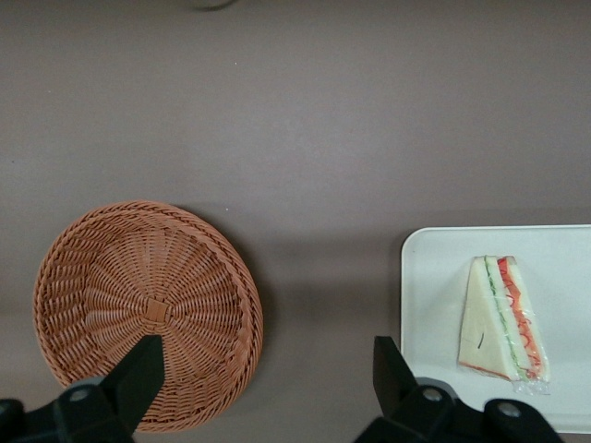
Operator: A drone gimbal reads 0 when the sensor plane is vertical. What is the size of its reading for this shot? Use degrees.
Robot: 83 degrees
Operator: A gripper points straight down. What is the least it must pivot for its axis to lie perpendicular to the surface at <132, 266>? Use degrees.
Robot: 2 degrees
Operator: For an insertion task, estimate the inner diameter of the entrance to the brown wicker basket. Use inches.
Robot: 10 inches
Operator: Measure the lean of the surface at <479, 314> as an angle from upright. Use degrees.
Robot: 5 degrees
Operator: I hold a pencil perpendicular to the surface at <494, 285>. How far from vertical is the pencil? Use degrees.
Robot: 51 degrees
